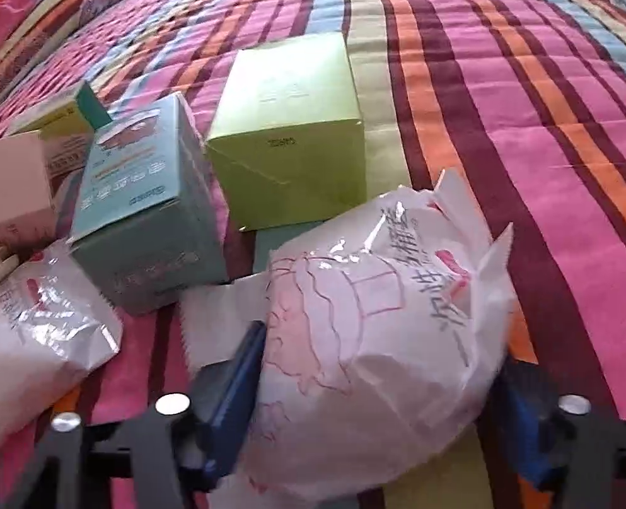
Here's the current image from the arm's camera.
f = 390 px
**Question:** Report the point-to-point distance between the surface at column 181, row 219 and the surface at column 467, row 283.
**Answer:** 9.0 cm

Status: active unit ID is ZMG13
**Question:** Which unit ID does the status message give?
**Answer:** The active unit ID is ZMG13.

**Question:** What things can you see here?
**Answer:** Small boxes, white printed packets, gripper jaws, striped fabric

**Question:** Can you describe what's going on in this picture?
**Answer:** A gripper with dark jaws is positioned around a white plastic packet printed with a pink drawing and dark characters. Several small boxes in green, teal and pink sit behind it, with another white packet off to the left. Everything rests on a brightly striped fabric.

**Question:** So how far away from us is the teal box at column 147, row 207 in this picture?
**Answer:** 11.7 cm

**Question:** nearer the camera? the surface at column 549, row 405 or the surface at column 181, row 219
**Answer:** The surface at column 549, row 405

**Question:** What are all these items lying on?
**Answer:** A colorful striped cloth

